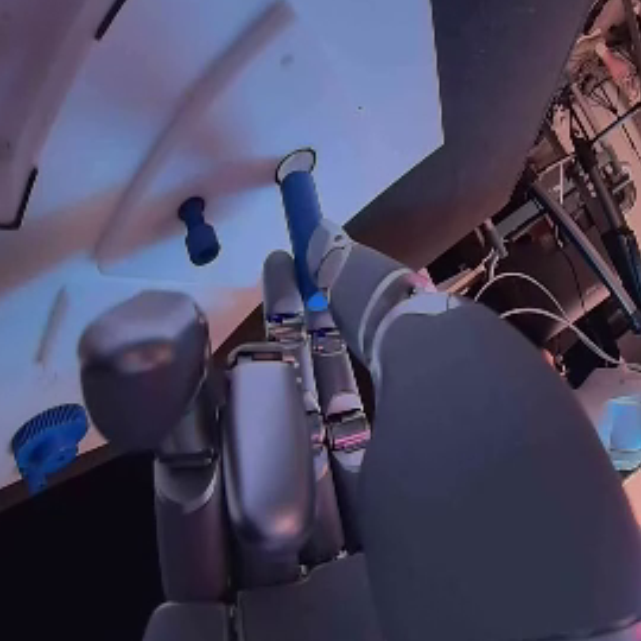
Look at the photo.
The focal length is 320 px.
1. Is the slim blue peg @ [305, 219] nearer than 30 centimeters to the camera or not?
yes
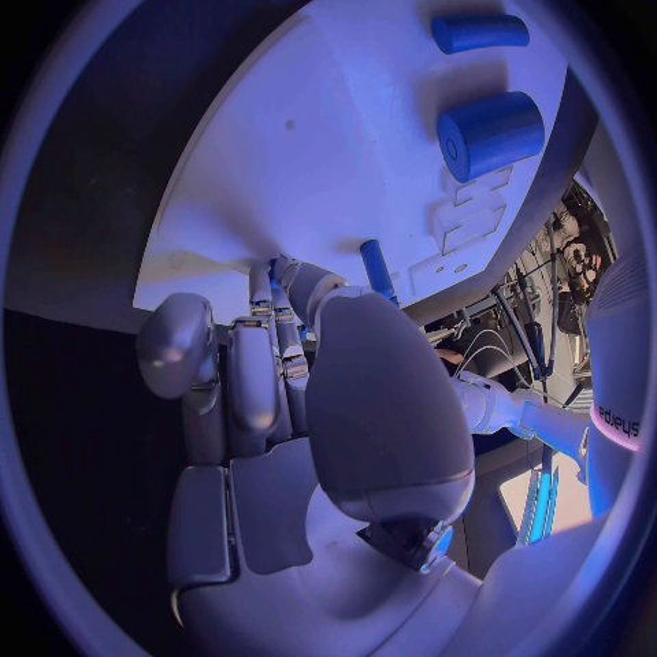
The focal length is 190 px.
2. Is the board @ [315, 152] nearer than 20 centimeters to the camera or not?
yes
